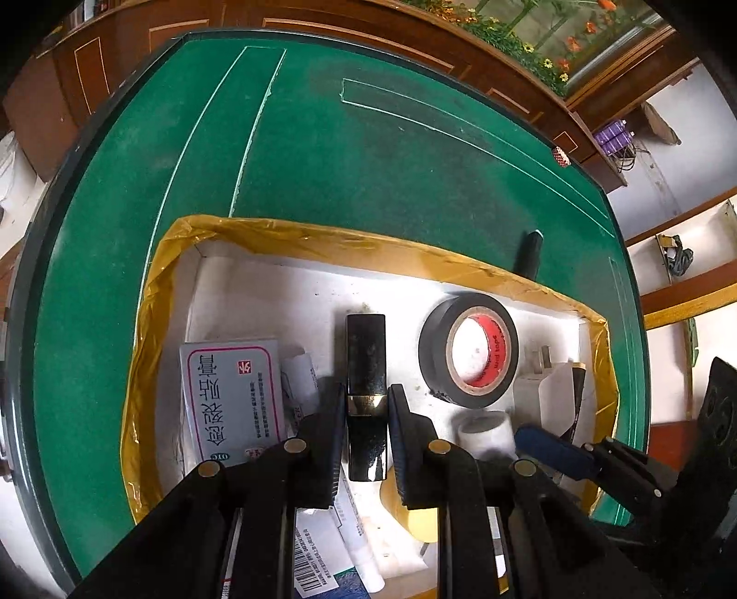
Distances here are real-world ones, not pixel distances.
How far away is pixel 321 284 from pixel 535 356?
0.494ft

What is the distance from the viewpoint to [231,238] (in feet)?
0.326

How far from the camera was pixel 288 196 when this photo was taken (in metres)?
0.159

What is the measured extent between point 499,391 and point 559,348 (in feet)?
0.313

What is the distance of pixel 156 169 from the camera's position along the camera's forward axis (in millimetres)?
130

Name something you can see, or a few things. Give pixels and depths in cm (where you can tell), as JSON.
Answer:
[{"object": "black tape roll", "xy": [470, 350], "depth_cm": 16.1}, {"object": "gold band", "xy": [368, 405]}, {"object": "black pen", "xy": [530, 254], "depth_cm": 21.5}]

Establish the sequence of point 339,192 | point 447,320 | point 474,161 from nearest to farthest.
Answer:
point 447,320 < point 339,192 < point 474,161

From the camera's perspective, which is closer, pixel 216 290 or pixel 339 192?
pixel 216 290

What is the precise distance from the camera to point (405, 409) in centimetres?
10.1

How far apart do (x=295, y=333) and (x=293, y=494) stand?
7.8 centimetres

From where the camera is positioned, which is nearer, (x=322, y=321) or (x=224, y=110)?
(x=322, y=321)

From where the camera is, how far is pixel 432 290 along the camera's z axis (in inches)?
6.16

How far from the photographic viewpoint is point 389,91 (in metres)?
0.227

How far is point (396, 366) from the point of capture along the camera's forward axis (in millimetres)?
145

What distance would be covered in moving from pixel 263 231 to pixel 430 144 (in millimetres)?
205

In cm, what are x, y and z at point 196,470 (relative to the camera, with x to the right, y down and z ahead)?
(-4.8, 4.4, 6.2)

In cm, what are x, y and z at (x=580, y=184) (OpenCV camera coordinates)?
(40.8, -24.9, 37.3)

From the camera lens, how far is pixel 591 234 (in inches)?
12.93
